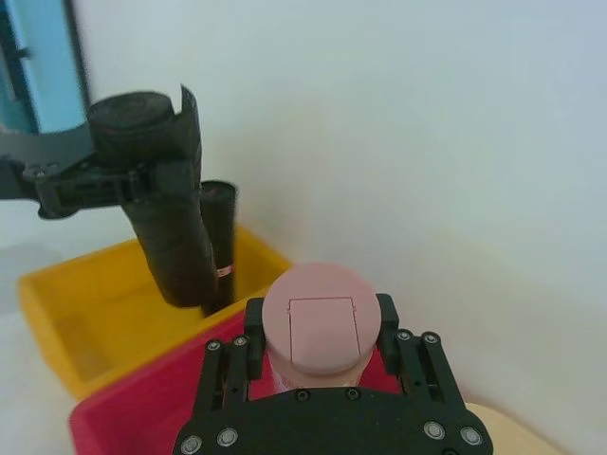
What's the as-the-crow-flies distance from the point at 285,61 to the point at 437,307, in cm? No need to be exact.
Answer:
roughly 27cm
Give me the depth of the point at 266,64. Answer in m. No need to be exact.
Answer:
The point at 266,64 sits about 0.38m away.
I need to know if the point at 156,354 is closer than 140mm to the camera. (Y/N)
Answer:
N
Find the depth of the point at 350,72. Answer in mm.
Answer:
Looks like 314mm.
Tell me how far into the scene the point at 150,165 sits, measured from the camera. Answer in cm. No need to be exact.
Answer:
About 20cm from the camera.
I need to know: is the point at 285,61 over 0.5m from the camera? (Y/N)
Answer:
N
